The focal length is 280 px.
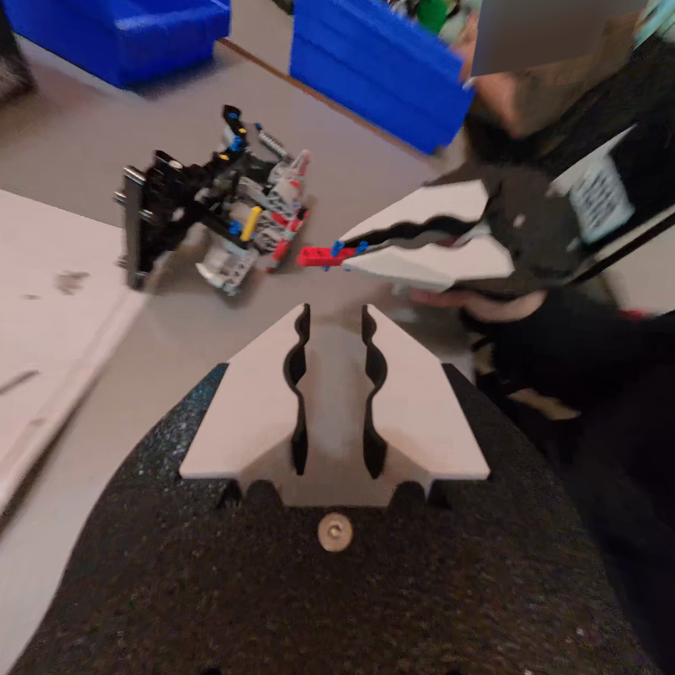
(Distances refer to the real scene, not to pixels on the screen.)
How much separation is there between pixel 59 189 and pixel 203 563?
0.279 meters

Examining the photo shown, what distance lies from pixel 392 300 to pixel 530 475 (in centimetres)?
22.6

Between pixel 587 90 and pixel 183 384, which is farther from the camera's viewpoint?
pixel 587 90

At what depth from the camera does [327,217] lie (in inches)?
12.04

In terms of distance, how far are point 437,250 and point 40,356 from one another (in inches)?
8.75

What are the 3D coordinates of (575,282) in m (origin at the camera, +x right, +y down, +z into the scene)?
(0.649, -0.150, 0.771)

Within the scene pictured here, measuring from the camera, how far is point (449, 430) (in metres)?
0.073

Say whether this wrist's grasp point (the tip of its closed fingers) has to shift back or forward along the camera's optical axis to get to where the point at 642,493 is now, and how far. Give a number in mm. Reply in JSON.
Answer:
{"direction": "forward", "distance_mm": 31}

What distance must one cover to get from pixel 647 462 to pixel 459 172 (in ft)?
0.748

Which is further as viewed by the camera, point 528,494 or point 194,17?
point 194,17

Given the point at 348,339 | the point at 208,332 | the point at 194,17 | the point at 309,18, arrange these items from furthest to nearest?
1. the point at 309,18
2. the point at 194,17
3. the point at 348,339
4. the point at 208,332

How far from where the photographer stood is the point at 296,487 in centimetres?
16.5

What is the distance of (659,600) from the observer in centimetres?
15.2

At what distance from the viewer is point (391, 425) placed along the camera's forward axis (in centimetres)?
7.5

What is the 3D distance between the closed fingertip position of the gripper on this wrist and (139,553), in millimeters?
120

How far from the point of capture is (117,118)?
26.3 centimetres

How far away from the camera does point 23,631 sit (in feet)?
0.347

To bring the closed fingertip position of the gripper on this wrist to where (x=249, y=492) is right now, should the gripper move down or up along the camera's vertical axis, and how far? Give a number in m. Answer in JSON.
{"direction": "down", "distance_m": 0.047}

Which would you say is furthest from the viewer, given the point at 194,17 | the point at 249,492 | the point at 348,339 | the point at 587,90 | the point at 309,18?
the point at 587,90

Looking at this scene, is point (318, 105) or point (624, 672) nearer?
point (624, 672)

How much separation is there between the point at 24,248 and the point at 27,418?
4.48 inches

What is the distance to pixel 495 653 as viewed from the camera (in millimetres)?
38

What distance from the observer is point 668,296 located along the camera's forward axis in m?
1.999

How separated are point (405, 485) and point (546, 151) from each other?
114.2 centimetres

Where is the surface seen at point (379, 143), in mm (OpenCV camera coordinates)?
(67, -310, 452)

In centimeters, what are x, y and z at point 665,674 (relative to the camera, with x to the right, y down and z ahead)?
(16.1, 16.5, 13.9)

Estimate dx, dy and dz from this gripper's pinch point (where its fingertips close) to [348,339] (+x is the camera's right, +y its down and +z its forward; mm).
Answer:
(9, 16, 82)
